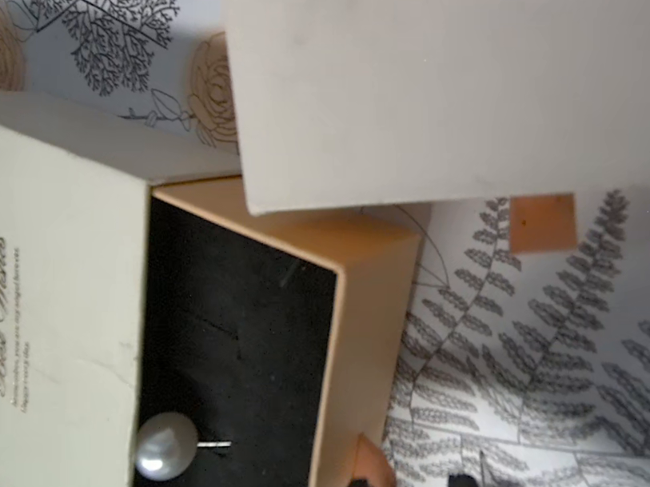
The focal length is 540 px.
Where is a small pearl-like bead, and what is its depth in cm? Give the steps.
Pixel: (165, 439)
Edge pixels: (137, 443), (195, 450)
Size in pixels = sqrt((195 - 137)**2 + (450 - 443)**2) = 58 px
True size ~ 1.3 cm
Distance = focal length * true size / size in pixels = 540 * 1.3 / 58 = 12.1 cm
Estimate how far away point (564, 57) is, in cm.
6.8
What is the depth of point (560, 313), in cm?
10.6
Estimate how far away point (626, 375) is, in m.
0.102
